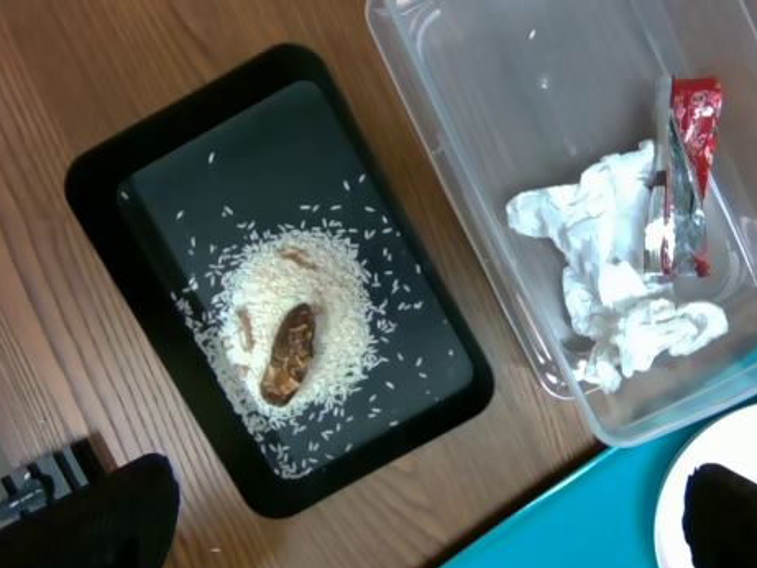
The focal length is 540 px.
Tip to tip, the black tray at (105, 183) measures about 28.2 cm.
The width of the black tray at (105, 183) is 19.3 cm.
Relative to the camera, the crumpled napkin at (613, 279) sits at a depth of 33.7 cm.
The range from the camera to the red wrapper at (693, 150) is 33.5 cm.
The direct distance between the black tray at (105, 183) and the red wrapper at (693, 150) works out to 38.8 cm.
